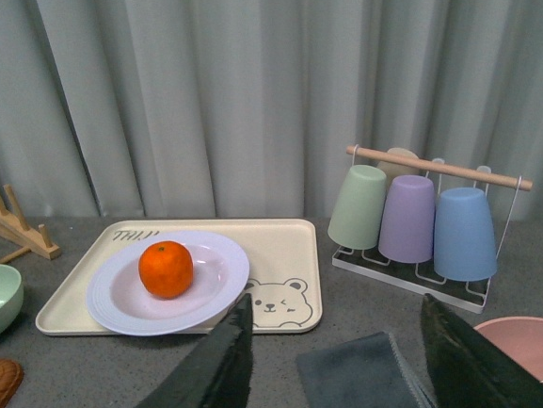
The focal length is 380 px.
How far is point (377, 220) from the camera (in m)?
0.540
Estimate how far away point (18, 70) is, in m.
0.596
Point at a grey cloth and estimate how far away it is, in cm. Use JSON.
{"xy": [364, 392], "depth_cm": 40.2}
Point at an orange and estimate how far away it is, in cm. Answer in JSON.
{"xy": [165, 266], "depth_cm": 50.1}
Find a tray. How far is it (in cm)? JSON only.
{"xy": [280, 246], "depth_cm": 65.9}
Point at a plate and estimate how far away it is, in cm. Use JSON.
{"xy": [121, 305], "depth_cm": 50.5}
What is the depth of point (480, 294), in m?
0.534
